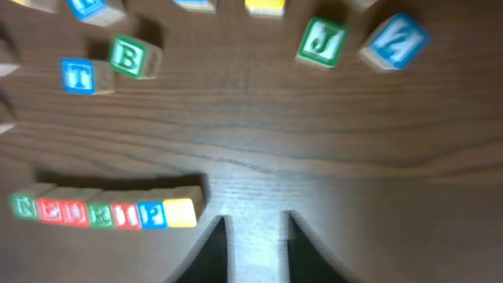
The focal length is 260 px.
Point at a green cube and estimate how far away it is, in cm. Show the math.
Pixel: (325, 34)
Edges: (315, 64), (330, 22)
Size in pixels = √((330 − 315)² + (64 − 22)²) = 45 px
True size ≈ 3.2 cm
Distance from the camera = focal length × true size ÷ size in pixels = 260 × 3.2 ÷ 45 = 18.5 cm
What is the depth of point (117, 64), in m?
0.222
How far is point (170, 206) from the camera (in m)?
0.253
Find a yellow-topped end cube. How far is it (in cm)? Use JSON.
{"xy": [178, 207], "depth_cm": 25.2}
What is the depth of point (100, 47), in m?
0.252
